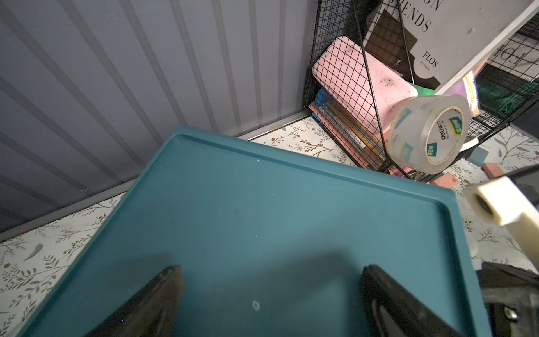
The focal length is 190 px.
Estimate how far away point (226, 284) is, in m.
0.095
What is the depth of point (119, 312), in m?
0.066
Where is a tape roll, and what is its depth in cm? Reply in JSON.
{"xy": [431, 122], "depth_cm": 25.6}
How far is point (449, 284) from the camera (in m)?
0.093
